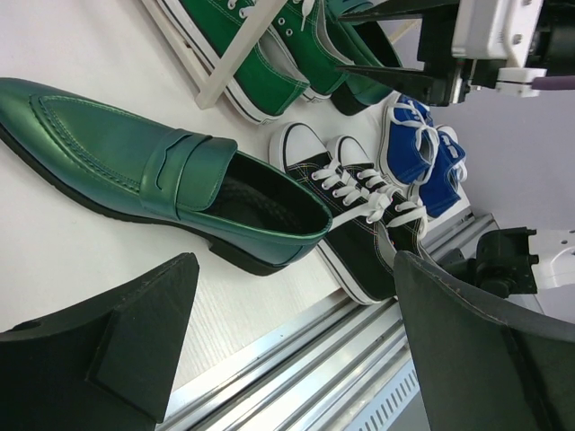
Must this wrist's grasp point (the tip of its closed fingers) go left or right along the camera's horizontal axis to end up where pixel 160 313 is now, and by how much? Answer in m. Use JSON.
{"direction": "left", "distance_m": 0.042}

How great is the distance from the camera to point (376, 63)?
50.3 centimetres

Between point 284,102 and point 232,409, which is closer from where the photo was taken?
point 232,409

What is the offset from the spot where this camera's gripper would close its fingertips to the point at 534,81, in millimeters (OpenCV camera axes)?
(139, -97, 52)

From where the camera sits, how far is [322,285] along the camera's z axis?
0.430 meters

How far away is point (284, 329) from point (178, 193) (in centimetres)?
19.5

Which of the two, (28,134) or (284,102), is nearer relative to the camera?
(28,134)

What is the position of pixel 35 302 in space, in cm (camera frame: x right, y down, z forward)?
(-19.3, 6.5, 26.1)

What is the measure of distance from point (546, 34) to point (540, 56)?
15 millimetres

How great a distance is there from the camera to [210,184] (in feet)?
0.906

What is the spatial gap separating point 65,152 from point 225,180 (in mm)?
138

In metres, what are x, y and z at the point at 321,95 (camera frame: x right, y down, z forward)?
(0.040, -0.167, 0.484)

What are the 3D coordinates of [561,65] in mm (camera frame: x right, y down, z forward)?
(212, -119, 273)

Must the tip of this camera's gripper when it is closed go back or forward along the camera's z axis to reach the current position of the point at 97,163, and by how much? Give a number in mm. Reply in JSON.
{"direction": "forward", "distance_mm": 122}

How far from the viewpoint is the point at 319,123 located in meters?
0.531

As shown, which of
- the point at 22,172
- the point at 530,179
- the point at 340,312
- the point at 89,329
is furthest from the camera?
the point at 530,179

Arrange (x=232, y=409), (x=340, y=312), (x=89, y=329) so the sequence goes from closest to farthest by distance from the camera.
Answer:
(x=89, y=329)
(x=232, y=409)
(x=340, y=312)

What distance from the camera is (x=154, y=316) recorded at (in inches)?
4.15

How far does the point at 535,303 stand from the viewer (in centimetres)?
73.4

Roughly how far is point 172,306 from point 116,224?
0.227m

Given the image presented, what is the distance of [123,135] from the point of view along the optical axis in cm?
28.7

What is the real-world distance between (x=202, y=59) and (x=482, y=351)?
0.404 metres

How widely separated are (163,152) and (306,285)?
8.80 inches

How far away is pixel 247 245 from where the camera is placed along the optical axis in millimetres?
321

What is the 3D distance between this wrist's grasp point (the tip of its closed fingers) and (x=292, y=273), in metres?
0.264

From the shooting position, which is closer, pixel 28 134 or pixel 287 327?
pixel 28 134

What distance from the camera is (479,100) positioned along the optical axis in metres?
0.725
